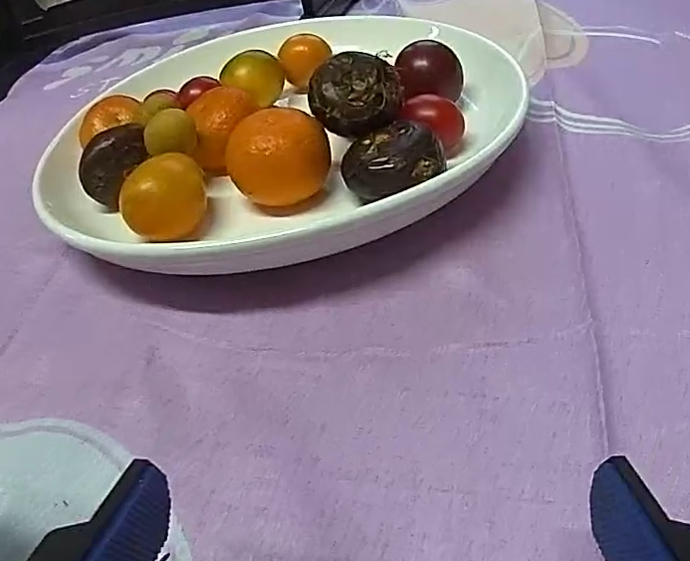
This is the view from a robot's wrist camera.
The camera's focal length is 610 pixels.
Need to know the nearer one: the surface at (261, 558) or the surface at (565, 346).
A. the surface at (261, 558) B. the surface at (565, 346)
A. the surface at (261, 558)
Guess how far the surface at (542, 85) is from the lens.
A. 317 mm B. 181 mm C. 103 mm D. 59 mm
A. 317 mm
What is the distance between the surface at (27, 188) and the surface at (261, 558), measured point to point?
A. 466 mm B. 181 mm C. 291 mm D. 746 mm
C. 291 mm
Is the distance from the camera to the surface at (628, 308) smaller than the distance from the camera to the surface at (27, 188)?
A. Yes B. No
A. Yes
what is distance of the surface at (83, 53) to the camera
A. 815 mm B. 547 mm C. 1213 mm
B. 547 mm
